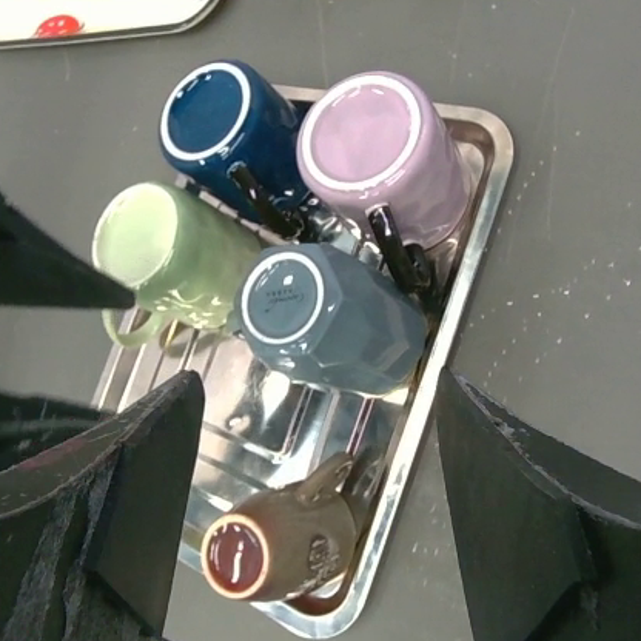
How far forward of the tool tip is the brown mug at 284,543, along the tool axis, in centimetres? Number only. 2.4
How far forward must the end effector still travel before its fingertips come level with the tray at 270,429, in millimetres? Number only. 120
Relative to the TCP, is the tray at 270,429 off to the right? no
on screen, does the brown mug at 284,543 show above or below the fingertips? below
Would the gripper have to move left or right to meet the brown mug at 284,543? left
